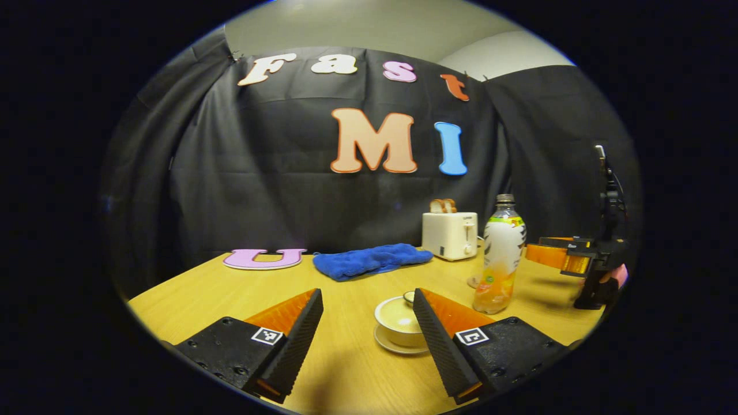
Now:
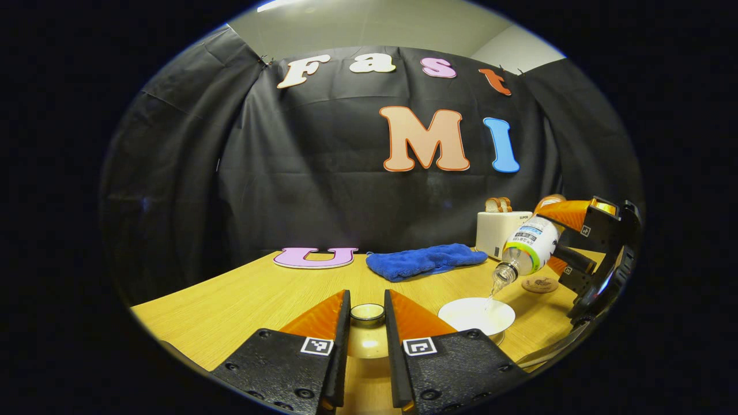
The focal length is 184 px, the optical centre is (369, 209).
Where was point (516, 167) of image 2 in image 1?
[464, 170]
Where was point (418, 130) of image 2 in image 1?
[368, 132]
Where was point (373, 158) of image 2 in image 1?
[322, 159]
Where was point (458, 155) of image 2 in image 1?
[406, 157]
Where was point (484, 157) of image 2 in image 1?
[432, 159]
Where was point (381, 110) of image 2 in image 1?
[334, 112]
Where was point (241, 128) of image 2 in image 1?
[196, 125]
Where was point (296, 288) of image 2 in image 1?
[246, 289]
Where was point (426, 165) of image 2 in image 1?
[373, 167]
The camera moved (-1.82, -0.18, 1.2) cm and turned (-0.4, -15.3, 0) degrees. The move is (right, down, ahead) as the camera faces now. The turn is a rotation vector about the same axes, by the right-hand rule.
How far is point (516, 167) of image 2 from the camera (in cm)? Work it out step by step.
In image 1: (464, 170)
Lens distortion: too large to triangulate
Depth ≈ 62.7 cm
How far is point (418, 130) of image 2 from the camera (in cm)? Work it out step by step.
In image 1: (368, 132)
Lens distortion: too large to triangulate
Depth ≈ 66.2 cm
